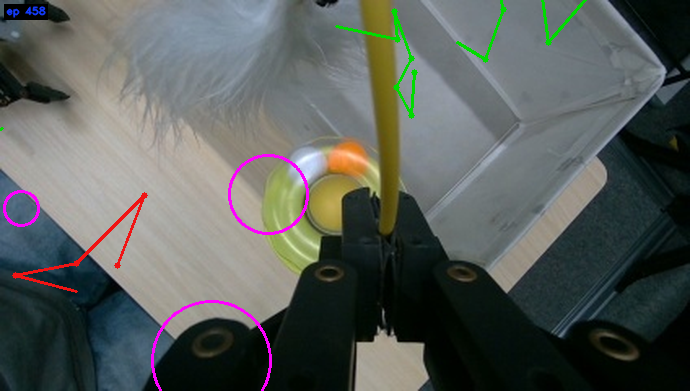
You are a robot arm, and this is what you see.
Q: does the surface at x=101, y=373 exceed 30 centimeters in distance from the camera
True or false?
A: True
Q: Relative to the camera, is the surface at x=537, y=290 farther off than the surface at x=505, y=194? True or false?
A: True
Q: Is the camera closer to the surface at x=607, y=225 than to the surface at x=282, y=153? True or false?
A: False
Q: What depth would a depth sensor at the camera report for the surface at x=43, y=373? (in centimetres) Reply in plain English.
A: It's roughly 40.6 centimeters from the lens.
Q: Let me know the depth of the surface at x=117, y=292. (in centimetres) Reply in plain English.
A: Its depth is about 54.5 centimeters.
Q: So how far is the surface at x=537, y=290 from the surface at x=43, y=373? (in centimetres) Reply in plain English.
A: approx 128.1 centimeters
